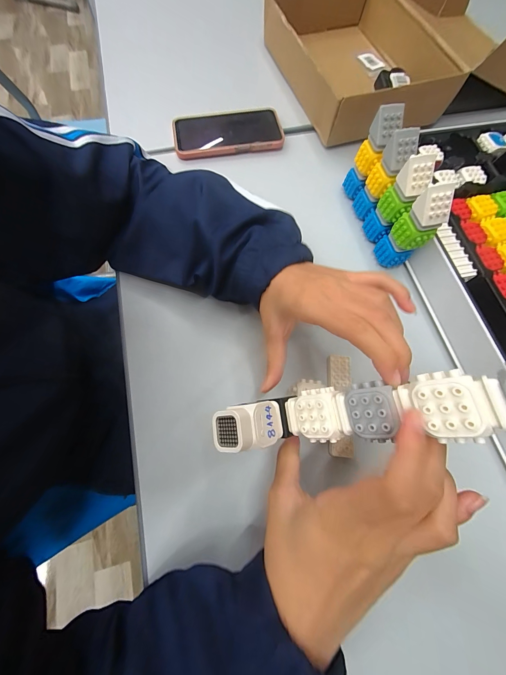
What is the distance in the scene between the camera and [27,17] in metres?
1.237

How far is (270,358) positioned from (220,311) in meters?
0.108

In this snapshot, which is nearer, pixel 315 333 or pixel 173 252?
pixel 173 252

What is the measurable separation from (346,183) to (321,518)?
0.393 meters

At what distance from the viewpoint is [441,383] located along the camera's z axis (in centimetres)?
14.7

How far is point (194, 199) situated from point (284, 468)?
10.44 inches

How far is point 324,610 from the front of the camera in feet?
0.535

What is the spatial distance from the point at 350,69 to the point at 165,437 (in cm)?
69.4

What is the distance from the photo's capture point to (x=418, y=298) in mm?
341

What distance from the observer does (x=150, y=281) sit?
31.8 centimetres

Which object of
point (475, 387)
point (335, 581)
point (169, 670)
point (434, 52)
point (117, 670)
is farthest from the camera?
point (434, 52)

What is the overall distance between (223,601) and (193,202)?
324mm

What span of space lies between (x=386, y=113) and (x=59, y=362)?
17.88 inches

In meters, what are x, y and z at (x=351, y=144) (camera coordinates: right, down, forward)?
(0.157, -0.314, 0.387)

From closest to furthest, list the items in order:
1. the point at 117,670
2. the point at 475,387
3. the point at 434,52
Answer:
the point at 475,387 → the point at 117,670 → the point at 434,52

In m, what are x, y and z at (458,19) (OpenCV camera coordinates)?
(0.444, -0.693, 0.504)

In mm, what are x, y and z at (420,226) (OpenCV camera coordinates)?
(172, -118, 261)

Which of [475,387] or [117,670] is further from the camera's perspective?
[117,670]

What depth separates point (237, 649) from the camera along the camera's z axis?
16.9 cm

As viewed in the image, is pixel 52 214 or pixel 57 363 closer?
pixel 52 214

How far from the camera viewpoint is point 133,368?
0.296 meters

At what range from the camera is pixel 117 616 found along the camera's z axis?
9.20 inches

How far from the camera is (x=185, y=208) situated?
0.813 ft
